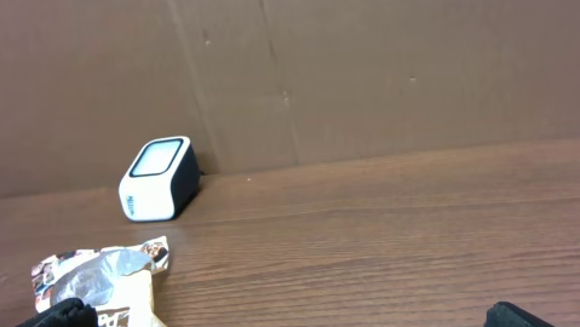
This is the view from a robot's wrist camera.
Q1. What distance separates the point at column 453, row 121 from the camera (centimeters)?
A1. 57.5

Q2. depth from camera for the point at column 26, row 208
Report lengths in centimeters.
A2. 75.7

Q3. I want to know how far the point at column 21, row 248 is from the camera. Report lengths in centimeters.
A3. 59.8

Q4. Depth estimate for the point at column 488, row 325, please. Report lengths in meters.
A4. 0.094

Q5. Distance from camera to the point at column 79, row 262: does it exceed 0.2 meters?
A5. yep

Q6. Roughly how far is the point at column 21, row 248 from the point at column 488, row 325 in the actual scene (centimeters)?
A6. 68.7

